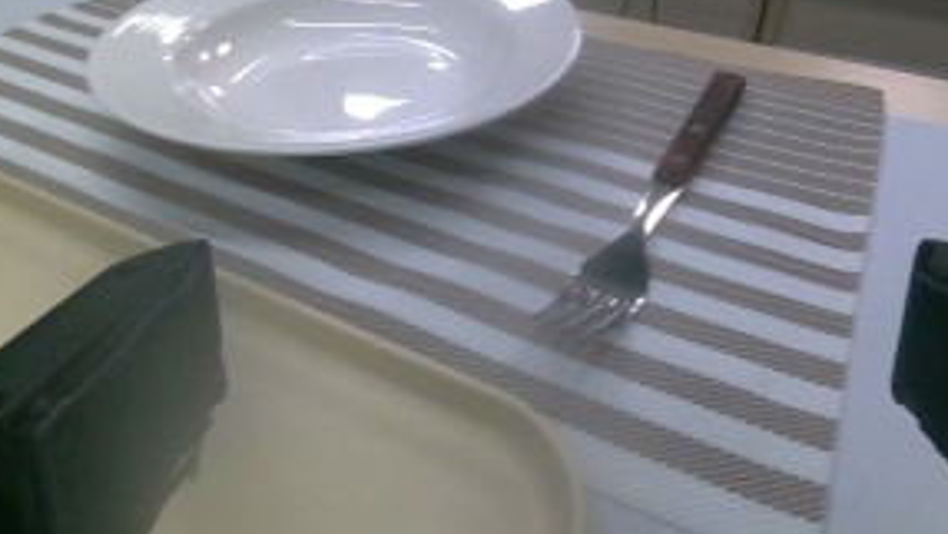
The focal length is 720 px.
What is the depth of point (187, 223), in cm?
26.3
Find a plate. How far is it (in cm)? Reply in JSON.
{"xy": [362, 51], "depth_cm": 36.5}
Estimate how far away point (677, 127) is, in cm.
31.9
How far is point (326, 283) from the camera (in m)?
0.238
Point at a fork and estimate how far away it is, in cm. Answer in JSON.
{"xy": [598, 303], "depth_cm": 23.0}
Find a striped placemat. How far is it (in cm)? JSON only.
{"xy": [422, 240], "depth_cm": 25.6}
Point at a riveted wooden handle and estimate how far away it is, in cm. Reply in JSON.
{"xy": [720, 94], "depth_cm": 32.3}
